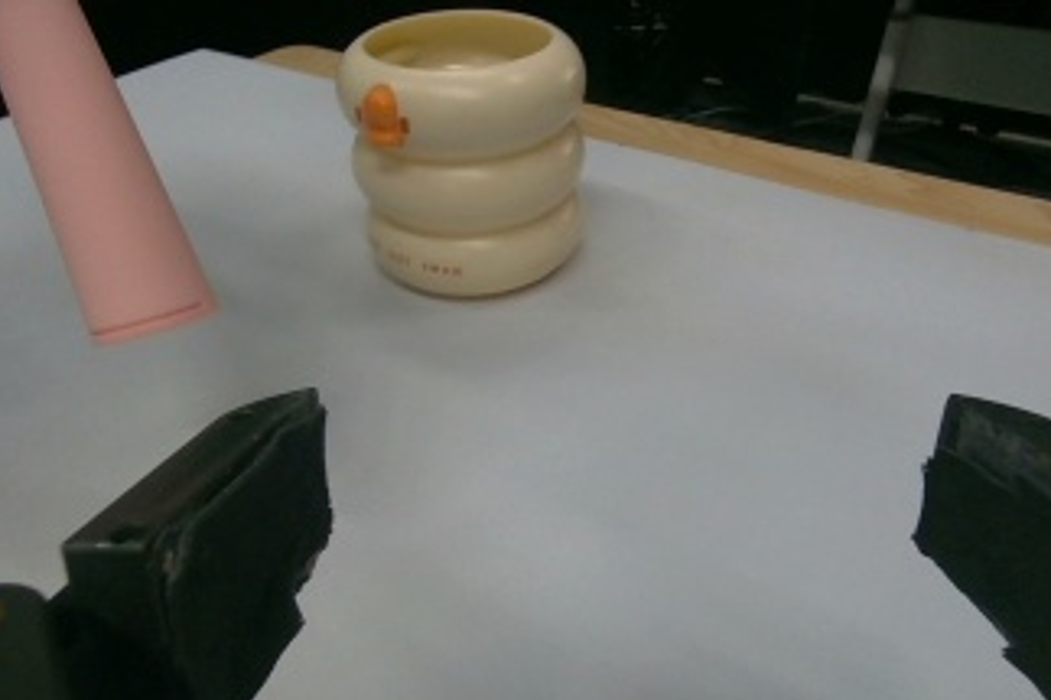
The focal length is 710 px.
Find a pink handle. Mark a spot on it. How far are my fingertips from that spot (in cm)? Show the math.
Where the fingertips would meet: at (607, 431), depth: about 11.2 cm
Pink handle: at (115, 219), depth: about 16.2 cm
Ahead = object depth - fingertip depth = 16.2 - 11.2 = 5.0 cm
Right of the fingertips: about -10.9 cm
Down from the fingertips: about -4.6 cm
Straight-line distance = sqrt(ahead^2 + right^2 + down^2) = sqrt(5.0^2 + (-10.9)^2 + (-4.6)^2) = 12.8 cm
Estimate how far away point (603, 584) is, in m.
0.212
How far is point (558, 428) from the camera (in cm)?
26.0
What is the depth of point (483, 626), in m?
0.203
